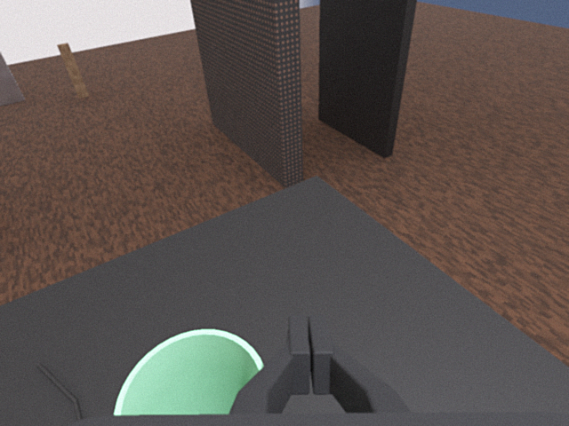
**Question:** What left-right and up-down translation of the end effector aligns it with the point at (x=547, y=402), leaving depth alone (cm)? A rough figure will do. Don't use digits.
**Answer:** right eighteen centimetres and down eleven centimetres

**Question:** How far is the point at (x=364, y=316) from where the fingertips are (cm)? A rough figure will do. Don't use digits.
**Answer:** nineteen centimetres

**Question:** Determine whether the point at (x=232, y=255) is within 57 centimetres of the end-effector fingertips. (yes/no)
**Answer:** yes

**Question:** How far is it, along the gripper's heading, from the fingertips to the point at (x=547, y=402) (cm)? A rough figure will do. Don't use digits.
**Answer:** nine centimetres

